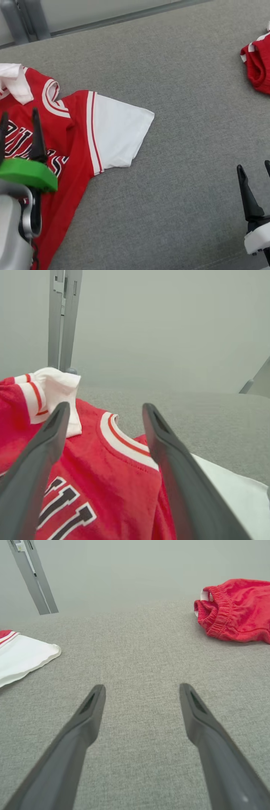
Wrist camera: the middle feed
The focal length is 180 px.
Q: Depth to the point at <193, 464>, please.
(A) 11.2 centimetres
(B) 7.3 centimetres
A: B
Q: What distance separates the point at <105, 370> from the point at <193, 464>?
(A) 63.9 centimetres
(B) 41.6 centimetres
A: A
Q: Can you tell how far the point at <183, 361> is from the camera?
(A) 37.8 centimetres
(B) 80.5 centimetres
(C) 17.7 centimetres
A: B
Q: Is the point at <237, 422> farther from the camera than the point at <19, 309>, or is it the other way around?
(A) the point at <237, 422>
(B) the point at <19, 309>
A: B
Q: i need the depth for the point at <183, 411>
(A) 19.3 centimetres
(B) 34.3 centimetres
A: B
Q: I need the actual distance from the point at <183, 411> to the point at <183, 361>, not the on-screen one.
(A) 51.6 centimetres
(B) 26.8 centimetres
(C) 99.4 centimetres
(D) 13.9 centimetres
A: A
Q: Any idea how far the point at <19, 309> is from the point at <186, 288>?
(A) 29.1 centimetres
(B) 52.8 centimetres
(C) 16.0 centimetres
A: B
